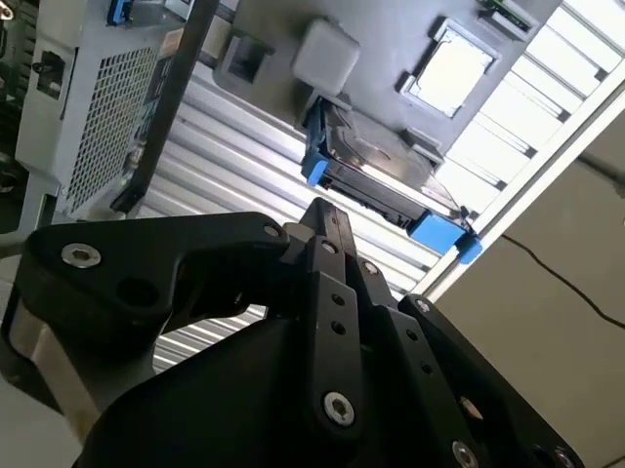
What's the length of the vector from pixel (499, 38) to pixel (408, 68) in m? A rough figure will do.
approx. 0.07 meters

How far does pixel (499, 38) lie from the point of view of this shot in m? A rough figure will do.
approx. 0.30 meters

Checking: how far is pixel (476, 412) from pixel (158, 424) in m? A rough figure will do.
approx. 0.07 meters

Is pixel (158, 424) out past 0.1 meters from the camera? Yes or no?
no

